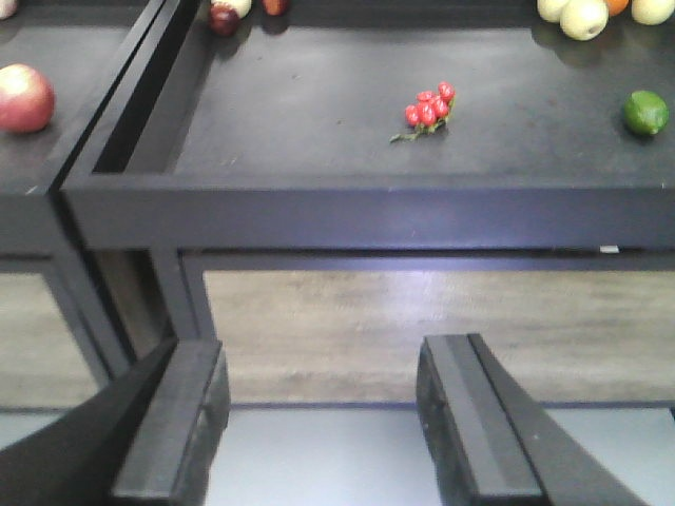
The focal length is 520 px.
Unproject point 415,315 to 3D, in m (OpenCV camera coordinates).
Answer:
(0.148, 0.144, 0.862)

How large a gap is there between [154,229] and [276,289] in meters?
0.249

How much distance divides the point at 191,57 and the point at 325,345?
0.556 meters

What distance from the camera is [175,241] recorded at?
0.644m

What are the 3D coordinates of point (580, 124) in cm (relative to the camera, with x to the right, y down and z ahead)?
(39.0, -16.0, 80.1)

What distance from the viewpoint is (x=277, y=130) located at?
794mm

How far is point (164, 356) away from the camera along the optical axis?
4.52 inches

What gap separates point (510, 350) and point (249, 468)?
585mm

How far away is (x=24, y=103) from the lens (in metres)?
0.733

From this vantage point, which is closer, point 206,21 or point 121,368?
point 121,368

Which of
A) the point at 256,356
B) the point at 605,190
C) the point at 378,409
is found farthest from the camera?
the point at 378,409

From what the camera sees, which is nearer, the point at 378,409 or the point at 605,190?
the point at 605,190

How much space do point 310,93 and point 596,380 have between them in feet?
2.490

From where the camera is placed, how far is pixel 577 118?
0.814 metres

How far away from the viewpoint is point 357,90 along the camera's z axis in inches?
34.65

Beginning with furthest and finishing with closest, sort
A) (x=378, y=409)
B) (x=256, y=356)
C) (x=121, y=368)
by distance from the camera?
1. (x=378, y=409)
2. (x=256, y=356)
3. (x=121, y=368)

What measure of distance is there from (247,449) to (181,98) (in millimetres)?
740

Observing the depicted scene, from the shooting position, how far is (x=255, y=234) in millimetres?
634

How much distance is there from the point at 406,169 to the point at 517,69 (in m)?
0.368

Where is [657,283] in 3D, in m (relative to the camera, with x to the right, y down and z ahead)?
(0.514, 0.084, 0.811)

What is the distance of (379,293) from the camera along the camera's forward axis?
0.824 metres

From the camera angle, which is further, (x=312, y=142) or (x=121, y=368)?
(x=121, y=368)

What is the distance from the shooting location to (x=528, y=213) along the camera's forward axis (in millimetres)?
611
